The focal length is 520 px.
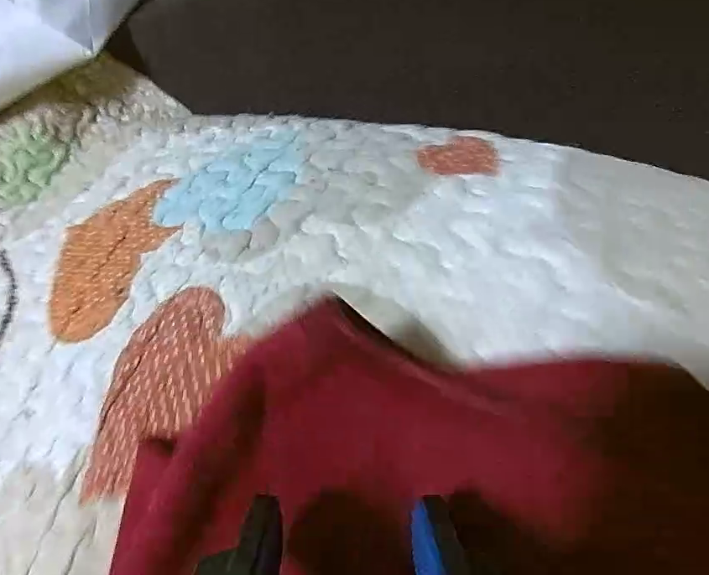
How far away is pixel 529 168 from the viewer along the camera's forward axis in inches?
8.84

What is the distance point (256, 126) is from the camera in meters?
0.322

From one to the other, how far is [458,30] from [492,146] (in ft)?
0.211

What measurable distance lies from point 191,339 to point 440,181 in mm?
129

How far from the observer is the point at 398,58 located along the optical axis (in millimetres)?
268

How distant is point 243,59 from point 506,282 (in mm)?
252

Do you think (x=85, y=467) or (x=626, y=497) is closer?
(x=626, y=497)

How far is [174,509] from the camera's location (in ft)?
0.429

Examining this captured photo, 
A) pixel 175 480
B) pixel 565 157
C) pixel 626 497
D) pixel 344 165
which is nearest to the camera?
pixel 626 497

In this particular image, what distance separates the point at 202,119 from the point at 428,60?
0.584 feet

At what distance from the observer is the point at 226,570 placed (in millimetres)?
84

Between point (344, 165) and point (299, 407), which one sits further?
point (344, 165)

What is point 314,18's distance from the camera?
28.1cm

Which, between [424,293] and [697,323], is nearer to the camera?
[697,323]

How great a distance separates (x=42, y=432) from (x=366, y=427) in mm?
165

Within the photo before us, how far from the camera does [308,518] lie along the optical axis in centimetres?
12.8

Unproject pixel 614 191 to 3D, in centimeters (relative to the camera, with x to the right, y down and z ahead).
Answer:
(11.2, -4.6, 20.3)

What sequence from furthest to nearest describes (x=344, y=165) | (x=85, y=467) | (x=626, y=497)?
(x=344, y=165) > (x=85, y=467) > (x=626, y=497)

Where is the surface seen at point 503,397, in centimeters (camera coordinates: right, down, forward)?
(4.1, 2.9, 13.6)

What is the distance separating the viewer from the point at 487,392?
13.8 centimetres

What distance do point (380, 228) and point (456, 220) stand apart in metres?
0.032

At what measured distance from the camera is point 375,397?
0.471 ft

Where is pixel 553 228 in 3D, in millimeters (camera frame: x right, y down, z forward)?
(78, -25, 195)
